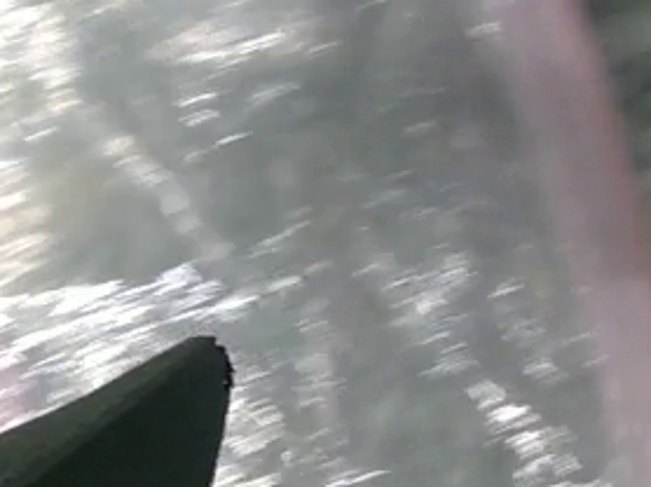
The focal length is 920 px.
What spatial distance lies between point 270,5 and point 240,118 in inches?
1.07

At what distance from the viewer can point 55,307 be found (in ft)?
0.776

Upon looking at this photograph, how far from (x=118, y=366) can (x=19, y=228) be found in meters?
0.042

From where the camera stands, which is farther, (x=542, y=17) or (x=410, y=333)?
(x=410, y=333)

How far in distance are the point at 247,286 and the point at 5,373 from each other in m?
0.063

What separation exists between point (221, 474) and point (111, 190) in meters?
0.085

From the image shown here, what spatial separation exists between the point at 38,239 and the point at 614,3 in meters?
0.149

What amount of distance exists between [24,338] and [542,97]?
0.141 meters

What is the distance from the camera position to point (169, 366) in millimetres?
133

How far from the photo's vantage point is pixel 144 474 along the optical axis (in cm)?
11.9

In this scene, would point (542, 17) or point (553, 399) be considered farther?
point (553, 399)

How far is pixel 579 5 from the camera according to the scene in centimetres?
21.7

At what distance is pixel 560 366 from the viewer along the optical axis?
255 mm

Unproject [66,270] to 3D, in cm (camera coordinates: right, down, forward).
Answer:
(-6.1, 0.7, 23.3)

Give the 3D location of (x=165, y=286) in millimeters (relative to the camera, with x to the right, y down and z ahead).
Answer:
(-39, 11, 237)

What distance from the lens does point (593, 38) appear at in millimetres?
220

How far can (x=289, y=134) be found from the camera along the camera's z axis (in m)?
0.224

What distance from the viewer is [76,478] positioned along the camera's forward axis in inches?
3.99

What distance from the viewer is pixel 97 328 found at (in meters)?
0.240

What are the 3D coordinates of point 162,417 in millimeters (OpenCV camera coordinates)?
(-21, 23, 125)
